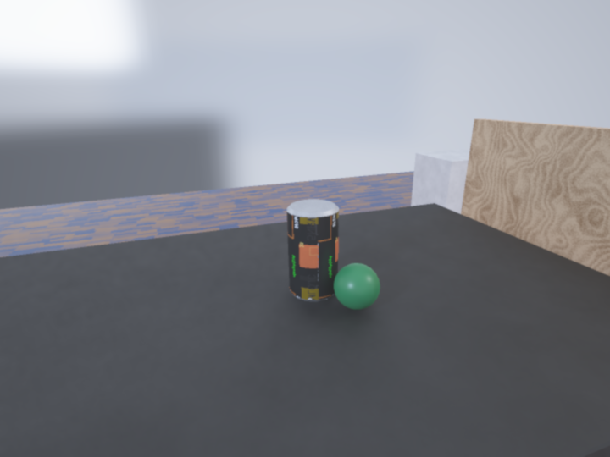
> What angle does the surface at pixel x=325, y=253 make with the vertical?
Roughly 0 degrees
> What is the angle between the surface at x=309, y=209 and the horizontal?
Roughly 1 degree
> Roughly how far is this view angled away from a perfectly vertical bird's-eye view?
Roughly 69 degrees
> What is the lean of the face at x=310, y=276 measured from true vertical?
Roughly 0 degrees
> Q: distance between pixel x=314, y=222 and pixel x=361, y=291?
Roughly 10 cm
